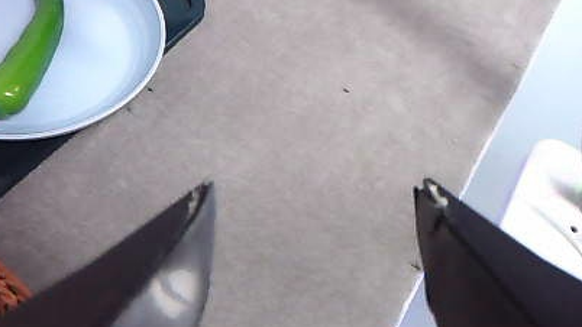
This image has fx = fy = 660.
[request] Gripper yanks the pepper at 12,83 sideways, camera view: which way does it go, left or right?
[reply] Right.
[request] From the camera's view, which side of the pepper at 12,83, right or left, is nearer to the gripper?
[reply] Right.
